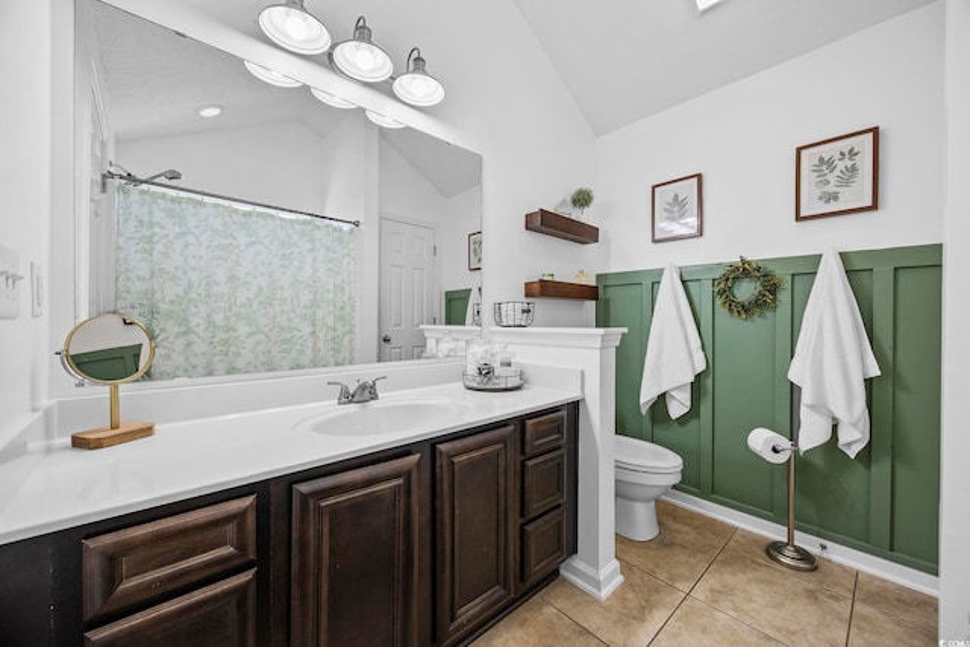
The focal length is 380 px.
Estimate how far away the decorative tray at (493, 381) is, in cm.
175.7
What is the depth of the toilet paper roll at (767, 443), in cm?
185.3
